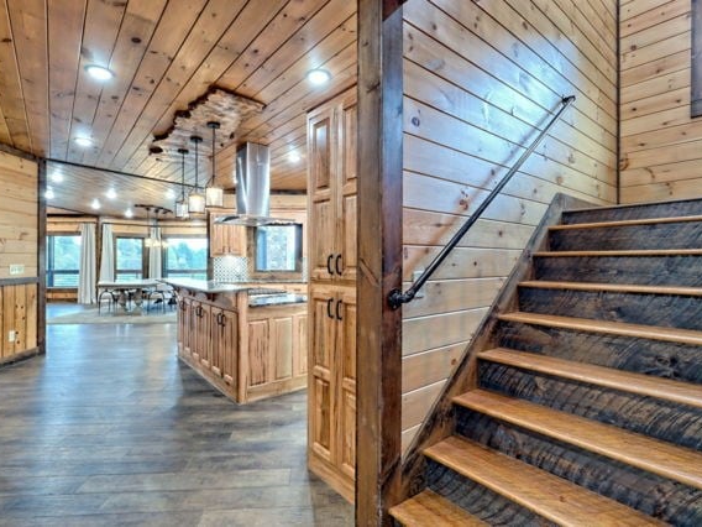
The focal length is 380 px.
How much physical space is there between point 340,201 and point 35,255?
4.99m

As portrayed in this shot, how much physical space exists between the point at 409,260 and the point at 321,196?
2.83ft

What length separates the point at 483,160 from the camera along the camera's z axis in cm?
210

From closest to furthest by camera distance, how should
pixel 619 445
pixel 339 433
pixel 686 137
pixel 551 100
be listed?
1. pixel 619 445
2. pixel 339 433
3. pixel 551 100
4. pixel 686 137

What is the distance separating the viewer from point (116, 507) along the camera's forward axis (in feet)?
6.47

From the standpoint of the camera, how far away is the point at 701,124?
3.47m

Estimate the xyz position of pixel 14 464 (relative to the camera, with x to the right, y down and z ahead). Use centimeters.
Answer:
(-215, 128, 236)

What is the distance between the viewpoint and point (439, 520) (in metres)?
1.54

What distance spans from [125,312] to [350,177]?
8950 millimetres

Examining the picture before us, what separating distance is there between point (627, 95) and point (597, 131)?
0.76 metres

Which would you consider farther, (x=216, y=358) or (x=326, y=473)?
(x=216, y=358)

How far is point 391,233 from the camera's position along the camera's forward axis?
62.7 inches

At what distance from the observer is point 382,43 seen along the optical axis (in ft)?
5.16

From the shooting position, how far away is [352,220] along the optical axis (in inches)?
82.3

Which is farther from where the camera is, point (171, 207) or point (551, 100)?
point (171, 207)

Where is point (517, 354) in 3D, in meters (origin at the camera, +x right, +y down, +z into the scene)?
(0.89, 0.49, 2.07)

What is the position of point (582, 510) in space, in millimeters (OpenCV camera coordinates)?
(807, 861, 1348)

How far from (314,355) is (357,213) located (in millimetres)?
1100

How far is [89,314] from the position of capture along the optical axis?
8.61m

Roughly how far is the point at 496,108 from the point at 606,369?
4.89 feet

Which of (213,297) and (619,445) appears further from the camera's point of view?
(213,297)

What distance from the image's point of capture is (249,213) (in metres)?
4.68

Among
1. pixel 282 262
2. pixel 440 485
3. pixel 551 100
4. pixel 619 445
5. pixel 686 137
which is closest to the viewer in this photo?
pixel 619 445
